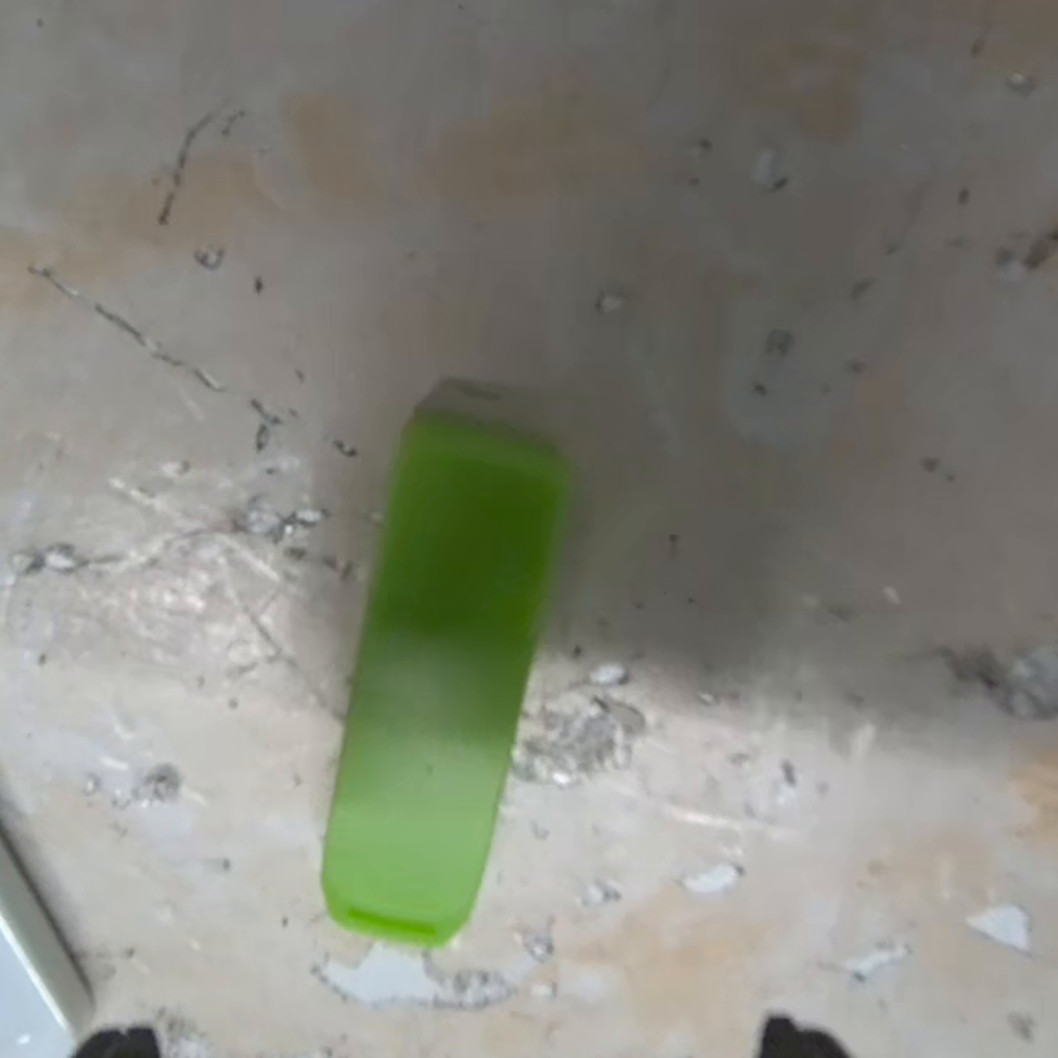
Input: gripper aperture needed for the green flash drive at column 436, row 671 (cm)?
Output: ~1.8cm
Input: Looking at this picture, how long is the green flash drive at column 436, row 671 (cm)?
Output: ~5.6cm
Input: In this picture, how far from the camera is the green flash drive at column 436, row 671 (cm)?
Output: ~11.2cm
